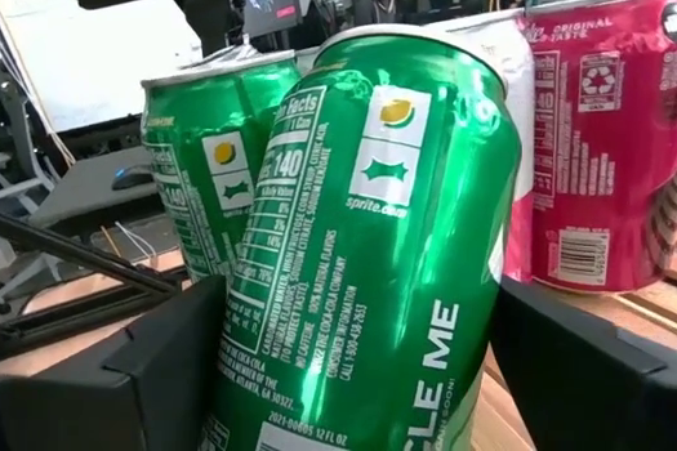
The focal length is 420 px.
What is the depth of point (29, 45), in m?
2.564
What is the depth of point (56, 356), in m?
0.522
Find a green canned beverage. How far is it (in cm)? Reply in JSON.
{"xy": [355, 246], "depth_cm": 7.8}
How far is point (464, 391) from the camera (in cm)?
8.2
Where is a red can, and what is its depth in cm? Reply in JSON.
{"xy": [606, 142], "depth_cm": 15.5}
